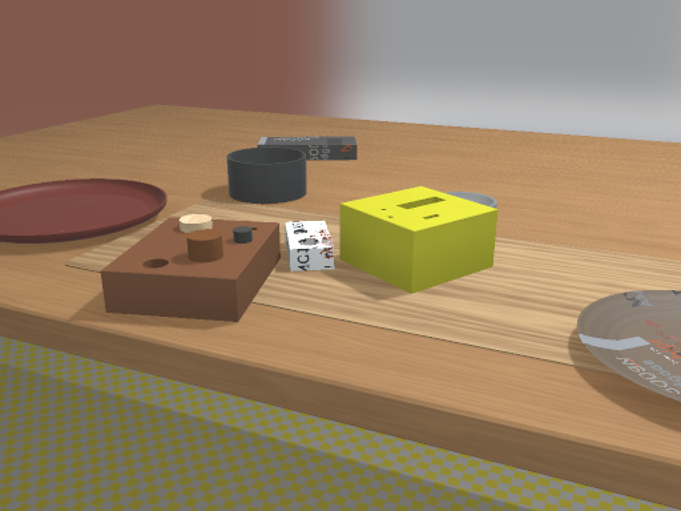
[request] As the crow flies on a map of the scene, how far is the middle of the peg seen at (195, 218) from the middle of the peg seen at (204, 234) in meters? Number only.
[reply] 0.069
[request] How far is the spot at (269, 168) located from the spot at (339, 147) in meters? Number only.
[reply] 0.235
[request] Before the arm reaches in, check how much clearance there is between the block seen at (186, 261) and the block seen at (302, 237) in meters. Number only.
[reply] 0.007
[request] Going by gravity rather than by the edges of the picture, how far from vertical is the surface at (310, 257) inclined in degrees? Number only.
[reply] 0
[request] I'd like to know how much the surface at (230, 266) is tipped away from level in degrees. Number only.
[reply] 0
